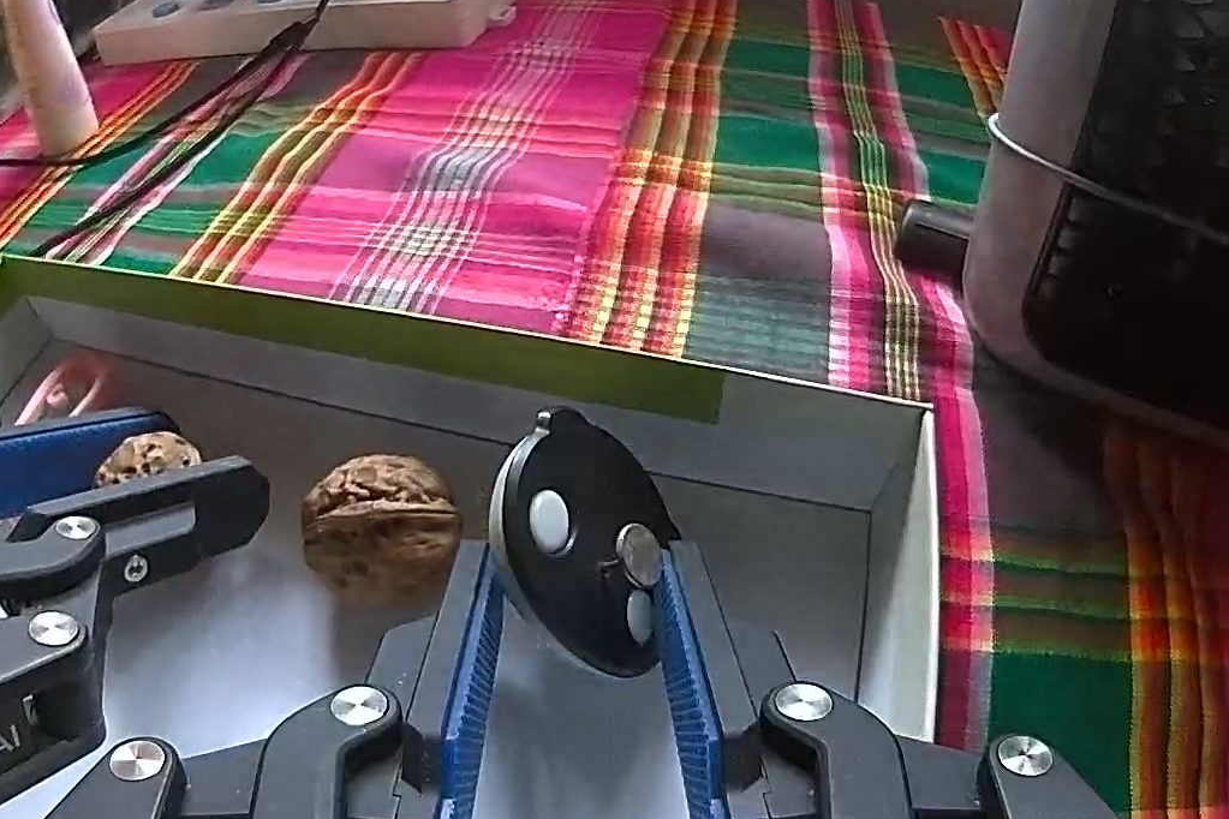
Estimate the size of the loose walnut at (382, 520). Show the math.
Physical size ≈ 2.7 cm
Opposite edges: (382, 454), (382, 603)
Apparent size = 603 - 454 = 149 px
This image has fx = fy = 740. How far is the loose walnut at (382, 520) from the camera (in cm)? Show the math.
Depth = focal length × physical size / apparent size = 740 × 2.7 / 149 = 13.4 cm
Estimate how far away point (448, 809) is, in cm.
6.8
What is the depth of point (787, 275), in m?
0.192
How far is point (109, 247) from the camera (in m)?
0.224
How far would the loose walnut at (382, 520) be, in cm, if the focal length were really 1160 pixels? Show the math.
Depth = focal length × physical size / apparent size = 1160 × 2.7 / 149 = 21.0 cm
